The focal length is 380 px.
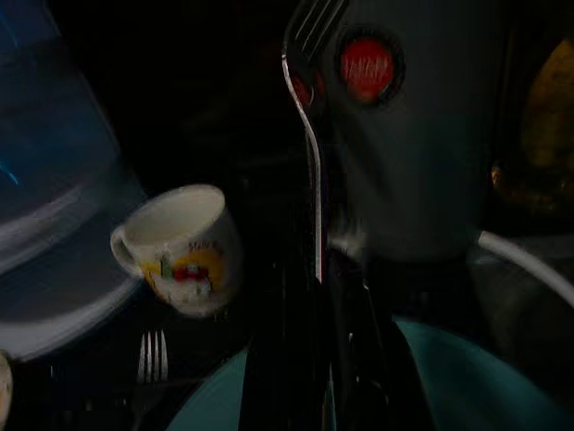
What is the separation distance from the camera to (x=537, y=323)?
0.919 ft

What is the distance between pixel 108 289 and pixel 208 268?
0.11 metres

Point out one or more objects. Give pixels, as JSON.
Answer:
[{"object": "fork", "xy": [311, 135]}]

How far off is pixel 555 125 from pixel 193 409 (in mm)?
317

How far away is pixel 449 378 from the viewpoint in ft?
0.67

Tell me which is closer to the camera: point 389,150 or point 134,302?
point 389,150

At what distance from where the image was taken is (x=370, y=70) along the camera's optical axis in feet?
0.74

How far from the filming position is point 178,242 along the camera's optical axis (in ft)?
0.88

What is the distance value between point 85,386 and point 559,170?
0.40 meters

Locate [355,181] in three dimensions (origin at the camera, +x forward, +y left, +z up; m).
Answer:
(0.293, -0.053, 0.027)

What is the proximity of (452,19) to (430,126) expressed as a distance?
0.06 m

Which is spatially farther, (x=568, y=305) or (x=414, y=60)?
(x=568, y=305)

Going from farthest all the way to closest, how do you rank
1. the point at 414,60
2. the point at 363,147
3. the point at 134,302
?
the point at 134,302
the point at 363,147
the point at 414,60

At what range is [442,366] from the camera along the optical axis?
0.21m

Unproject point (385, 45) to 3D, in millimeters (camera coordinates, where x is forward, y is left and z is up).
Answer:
(214, -56, 97)

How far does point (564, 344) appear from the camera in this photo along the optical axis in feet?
0.89

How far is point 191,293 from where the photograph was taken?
0.29 m

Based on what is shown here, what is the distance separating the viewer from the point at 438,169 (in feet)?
0.84
